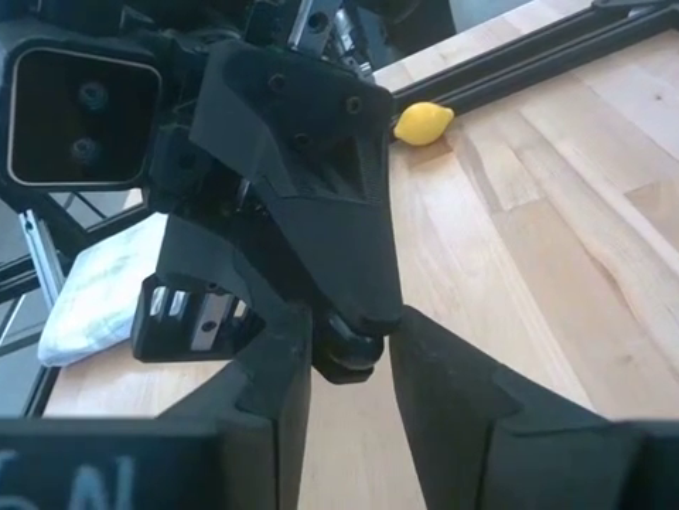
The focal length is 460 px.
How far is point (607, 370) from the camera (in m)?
0.264
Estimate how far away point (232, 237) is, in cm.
14.6
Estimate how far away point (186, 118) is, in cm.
15.2
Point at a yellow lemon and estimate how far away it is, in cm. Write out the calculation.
Location: (423, 121)
Endpoints: (413, 144), (433, 103)
Apparent span = √((433 − 413)² + (144 − 103)²) = 46 px
Actual span ≈ 4.4 cm
Distance = focal length × actual span ÷ apparent span = 460 × 4.4 ÷ 46 = 44.0 cm
